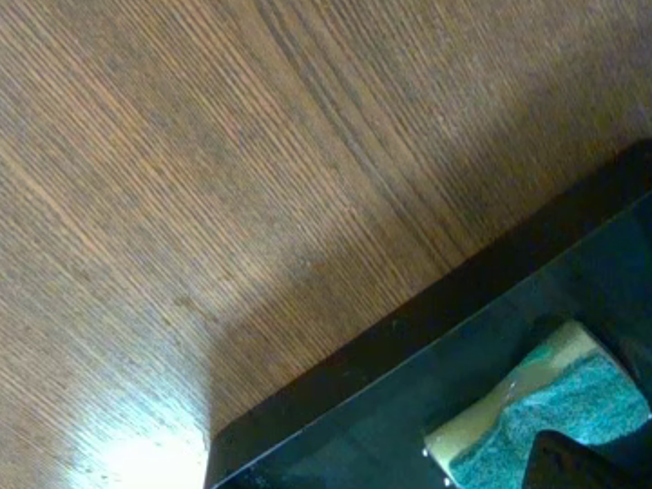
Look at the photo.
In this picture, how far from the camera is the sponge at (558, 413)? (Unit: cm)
28.4
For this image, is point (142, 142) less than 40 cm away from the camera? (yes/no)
yes
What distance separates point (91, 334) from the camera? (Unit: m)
0.244
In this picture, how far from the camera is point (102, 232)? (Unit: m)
0.230
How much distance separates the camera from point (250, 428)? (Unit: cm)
25.7
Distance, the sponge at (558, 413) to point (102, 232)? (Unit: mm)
220
